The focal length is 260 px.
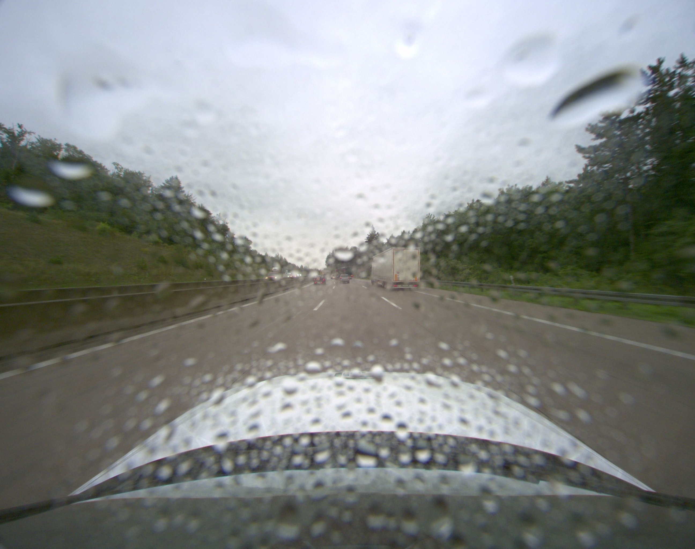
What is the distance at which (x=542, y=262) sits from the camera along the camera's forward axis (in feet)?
103

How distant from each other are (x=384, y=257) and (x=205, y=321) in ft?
54.0

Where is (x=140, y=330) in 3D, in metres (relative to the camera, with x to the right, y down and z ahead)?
(-6.42, 1.72, 7.86)

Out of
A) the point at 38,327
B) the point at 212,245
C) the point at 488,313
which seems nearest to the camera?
the point at 38,327

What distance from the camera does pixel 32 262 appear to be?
88.4 ft

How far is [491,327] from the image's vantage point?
716cm

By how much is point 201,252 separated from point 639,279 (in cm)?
7820

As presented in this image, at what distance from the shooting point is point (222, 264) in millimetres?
68865

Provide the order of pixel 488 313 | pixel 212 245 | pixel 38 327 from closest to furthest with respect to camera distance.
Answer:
pixel 38 327 → pixel 488 313 → pixel 212 245

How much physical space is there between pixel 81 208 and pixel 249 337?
82252mm

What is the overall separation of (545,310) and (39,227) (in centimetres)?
5353

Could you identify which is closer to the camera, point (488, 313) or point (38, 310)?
point (38, 310)

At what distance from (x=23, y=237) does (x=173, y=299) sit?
120 ft

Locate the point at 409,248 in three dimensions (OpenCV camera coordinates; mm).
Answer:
(4999, -2097, 22911)

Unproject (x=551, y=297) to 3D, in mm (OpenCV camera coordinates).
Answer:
(11237, 1350, 14698)

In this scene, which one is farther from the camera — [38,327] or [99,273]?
[99,273]

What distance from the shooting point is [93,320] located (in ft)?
22.3

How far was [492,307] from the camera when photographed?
11565mm

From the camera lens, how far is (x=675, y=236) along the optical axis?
1192 centimetres

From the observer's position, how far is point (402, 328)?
7.32 meters

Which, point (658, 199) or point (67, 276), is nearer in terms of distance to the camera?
point (658, 199)

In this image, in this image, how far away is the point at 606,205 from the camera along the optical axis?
23.0m

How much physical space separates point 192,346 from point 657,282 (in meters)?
20.2
